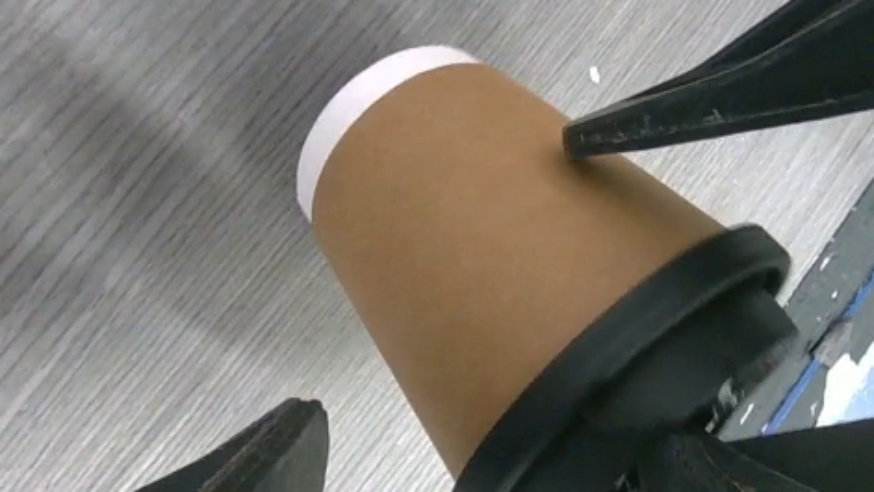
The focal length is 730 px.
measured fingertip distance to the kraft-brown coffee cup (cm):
3.5
